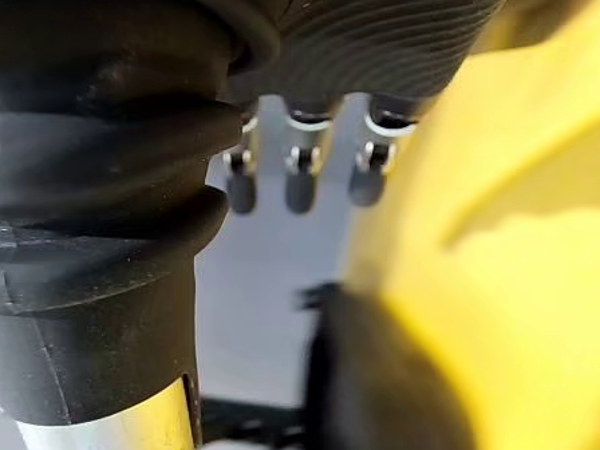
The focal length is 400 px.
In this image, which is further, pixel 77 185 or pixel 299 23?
pixel 299 23

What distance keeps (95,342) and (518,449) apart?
0.17 metres

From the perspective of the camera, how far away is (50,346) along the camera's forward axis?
0.06 m

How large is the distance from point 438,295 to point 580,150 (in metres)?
0.08

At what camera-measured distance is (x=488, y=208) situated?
0.692 ft

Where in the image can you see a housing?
(387,441)

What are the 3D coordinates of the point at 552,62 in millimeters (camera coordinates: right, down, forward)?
(103, -67, 187)

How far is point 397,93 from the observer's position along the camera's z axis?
104 mm

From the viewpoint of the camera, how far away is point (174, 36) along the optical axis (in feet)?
0.17

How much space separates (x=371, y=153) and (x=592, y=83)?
3.39 inches

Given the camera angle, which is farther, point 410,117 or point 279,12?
point 410,117

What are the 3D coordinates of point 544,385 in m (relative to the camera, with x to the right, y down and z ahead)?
(0.104, 0.069, 0.184)

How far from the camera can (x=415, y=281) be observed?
0.20m

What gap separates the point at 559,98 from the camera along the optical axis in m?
0.18

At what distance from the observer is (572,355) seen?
17.3 cm

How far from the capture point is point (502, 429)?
0.15m

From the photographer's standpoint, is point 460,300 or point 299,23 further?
point 460,300

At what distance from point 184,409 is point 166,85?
0.213 feet
